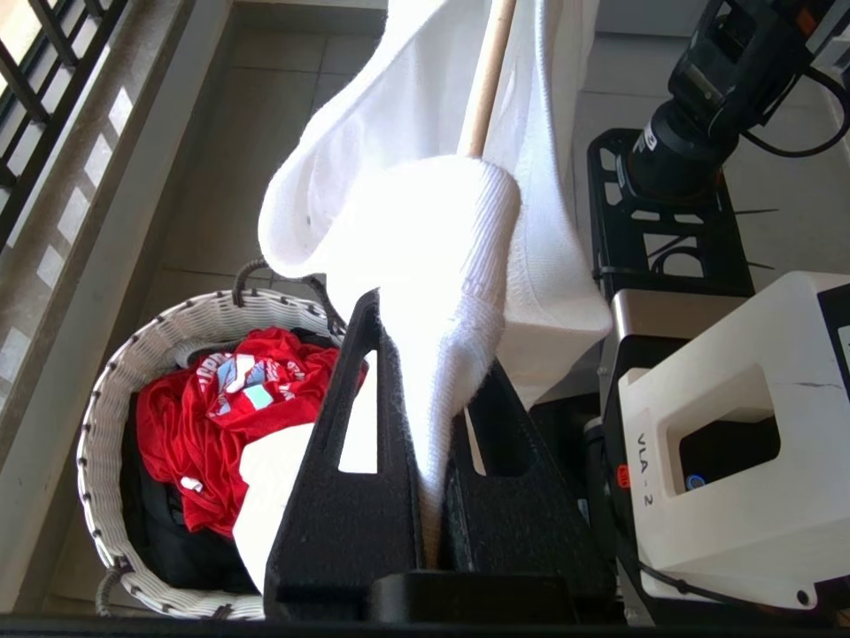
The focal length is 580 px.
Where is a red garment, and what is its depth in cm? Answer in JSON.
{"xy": [249, 392], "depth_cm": 65.6}
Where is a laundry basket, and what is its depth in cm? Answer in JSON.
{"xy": [221, 315], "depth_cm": 74.1}
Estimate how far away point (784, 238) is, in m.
1.184
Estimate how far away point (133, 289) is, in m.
1.030
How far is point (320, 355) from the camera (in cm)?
67.2
